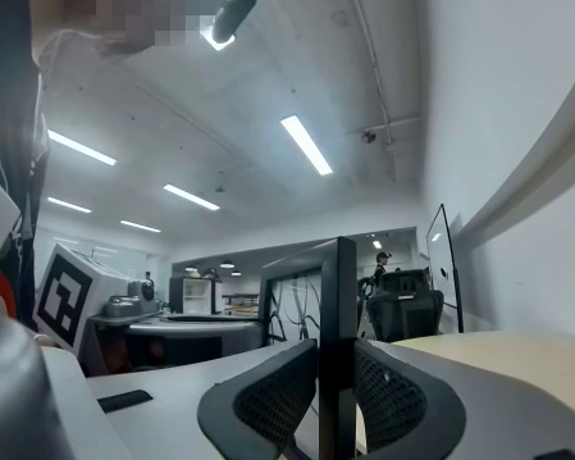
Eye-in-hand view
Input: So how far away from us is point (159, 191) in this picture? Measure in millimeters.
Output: 4658
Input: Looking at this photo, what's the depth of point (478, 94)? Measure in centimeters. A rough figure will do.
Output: 59
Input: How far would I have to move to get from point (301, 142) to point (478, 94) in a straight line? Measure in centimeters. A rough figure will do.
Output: 191
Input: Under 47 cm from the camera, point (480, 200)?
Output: nope
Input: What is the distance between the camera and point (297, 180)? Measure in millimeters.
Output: 3876
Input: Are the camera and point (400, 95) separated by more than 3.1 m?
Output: nope
